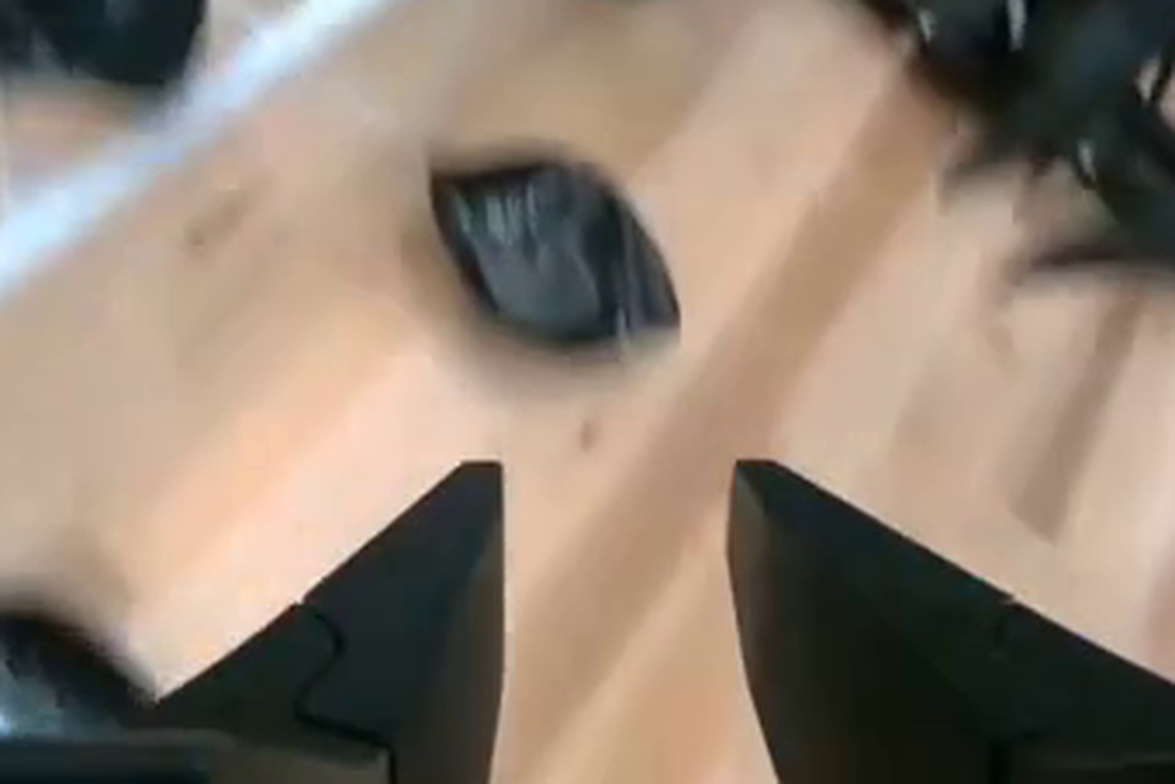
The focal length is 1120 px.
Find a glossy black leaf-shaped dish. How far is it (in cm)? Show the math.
Position in the image: (540, 233)
Edge pixels: (545, 155), (563, 348)
Size in the image = √((563 - 545)² + (348 - 155)²) = 194 px
Physical size ≈ 7.9 cm
Distance from the camera = focal length × physical size / size in the image = 1120 × 7.9 / 194 = 45.6 cm
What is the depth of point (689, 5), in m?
0.57
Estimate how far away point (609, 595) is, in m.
0.41
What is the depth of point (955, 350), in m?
0.52
